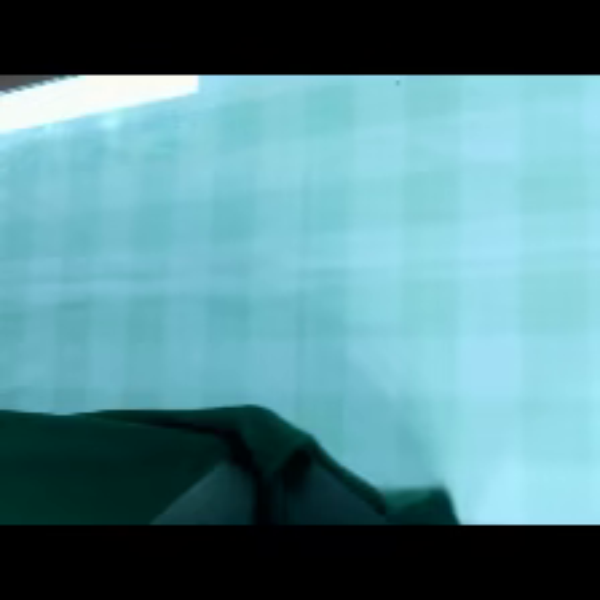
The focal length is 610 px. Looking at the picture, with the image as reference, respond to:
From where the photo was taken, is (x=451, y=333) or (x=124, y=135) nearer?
(x=451, y=333)

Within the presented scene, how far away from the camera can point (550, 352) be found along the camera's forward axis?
396mm

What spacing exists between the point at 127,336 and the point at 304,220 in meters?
0.182

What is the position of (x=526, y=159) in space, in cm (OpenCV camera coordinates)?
(18.3, -12.0, 42.3)

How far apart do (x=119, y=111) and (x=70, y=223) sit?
0.113m

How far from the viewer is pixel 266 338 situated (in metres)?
0.479

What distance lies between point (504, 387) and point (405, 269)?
0.350ft

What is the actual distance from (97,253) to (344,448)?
28.4 centimetres

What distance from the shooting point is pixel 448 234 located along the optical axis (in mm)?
438

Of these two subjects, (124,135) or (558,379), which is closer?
(558,379)

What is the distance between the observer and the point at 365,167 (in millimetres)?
467

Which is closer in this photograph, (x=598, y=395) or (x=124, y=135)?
(x=598, y=395)

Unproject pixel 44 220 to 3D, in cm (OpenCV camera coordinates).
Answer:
(-20.6, -10.7, 58.5)

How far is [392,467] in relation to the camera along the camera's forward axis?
0.423m

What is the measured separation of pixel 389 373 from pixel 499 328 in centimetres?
7.9

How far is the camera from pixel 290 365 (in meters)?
0.467

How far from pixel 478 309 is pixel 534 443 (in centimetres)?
9.5

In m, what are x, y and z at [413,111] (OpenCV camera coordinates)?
(0.114, -0.166, 0.457)

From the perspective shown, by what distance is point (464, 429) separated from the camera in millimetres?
408

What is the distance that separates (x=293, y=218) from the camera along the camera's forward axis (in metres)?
0.485

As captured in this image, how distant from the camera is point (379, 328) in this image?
0.444 m
